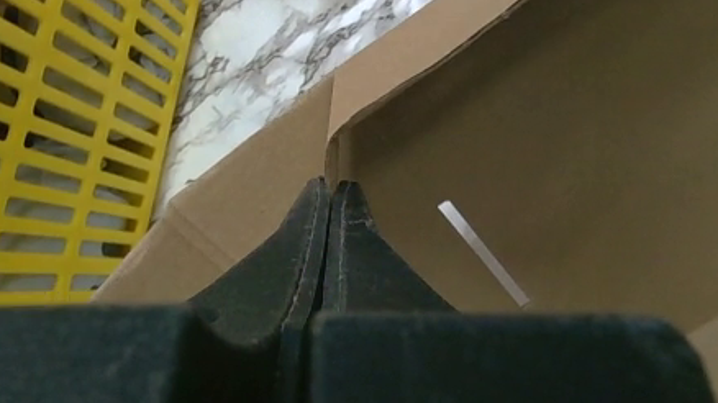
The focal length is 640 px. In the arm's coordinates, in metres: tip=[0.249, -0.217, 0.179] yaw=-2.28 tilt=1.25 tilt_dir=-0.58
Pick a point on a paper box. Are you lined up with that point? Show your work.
Paper box: pixel (641, 100)
Going straight down, the gripper lands at: (438, 248)
Offset right in the image ≈ 0.073 m
Offset up in the image ≈ 0.045 m
Image right, in the arm's axes = (cos(yaw), sin(yaw)) = (cos(-2.28), sin(-2.28)) = (-0.651, -0.759)
Image up, in the arm's axes = (-sin(yaw), cos(yaw)) = (0.759, -0.651)
Move = offset right × image right + offset up × image up = 0.073 × (-0.651, -0.759) + 0.045 × (0.759, -0.651) = (-0.013, -0.085) m
Target = tip + move = (0.249, -0.217) + (-0.013, -0.085) = (0.236, -0.302) m
Distance to move = √((-0.013)² + (-0.085)²) = 0.086 m
Lined up (within 0.02 m)? 0.086 ≥ 0.02, so no
